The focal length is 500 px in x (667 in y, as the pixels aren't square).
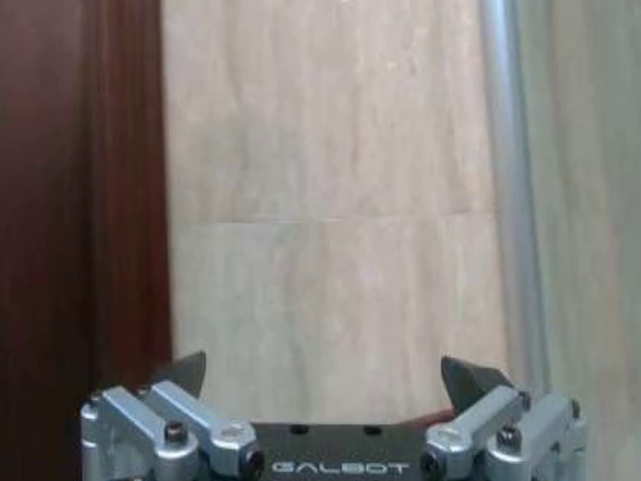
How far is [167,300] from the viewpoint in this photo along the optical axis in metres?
0.524

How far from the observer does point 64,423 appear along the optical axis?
57.5 cm

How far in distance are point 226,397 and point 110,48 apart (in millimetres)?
315

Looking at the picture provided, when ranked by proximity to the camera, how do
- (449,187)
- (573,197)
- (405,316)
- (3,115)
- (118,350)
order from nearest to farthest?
1. (118,350)
2. (3,115)
3. (405,316)
4. (449,187)
5. (573,197)

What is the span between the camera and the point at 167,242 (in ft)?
1.732

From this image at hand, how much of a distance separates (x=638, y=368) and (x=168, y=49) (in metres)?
0.881

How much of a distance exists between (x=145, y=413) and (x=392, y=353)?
54.2 centimetres

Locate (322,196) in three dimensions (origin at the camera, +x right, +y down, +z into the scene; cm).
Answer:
(0.3, -4.3, 63.4)

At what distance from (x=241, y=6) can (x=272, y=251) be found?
0.229m

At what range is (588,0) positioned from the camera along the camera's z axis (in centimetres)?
92.2

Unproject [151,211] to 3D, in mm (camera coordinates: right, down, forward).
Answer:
(-179, -24, 520)

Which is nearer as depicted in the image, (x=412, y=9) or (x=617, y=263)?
(x=412, y=9)

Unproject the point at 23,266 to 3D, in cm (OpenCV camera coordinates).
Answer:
(-34.3, 2.2, 56.1)

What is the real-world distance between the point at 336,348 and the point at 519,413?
0.481 m

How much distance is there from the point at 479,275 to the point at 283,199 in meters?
0.322

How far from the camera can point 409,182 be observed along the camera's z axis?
69.9 cm

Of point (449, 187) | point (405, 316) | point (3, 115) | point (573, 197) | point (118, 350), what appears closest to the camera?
point (118, 350)

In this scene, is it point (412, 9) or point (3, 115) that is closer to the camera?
point (3, 115)

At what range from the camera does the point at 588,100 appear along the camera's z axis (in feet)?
2.950

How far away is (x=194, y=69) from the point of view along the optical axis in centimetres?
56.8

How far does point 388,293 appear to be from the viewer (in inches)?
26.32

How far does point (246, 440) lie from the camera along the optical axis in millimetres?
130

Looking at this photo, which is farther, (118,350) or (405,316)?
(405,316)
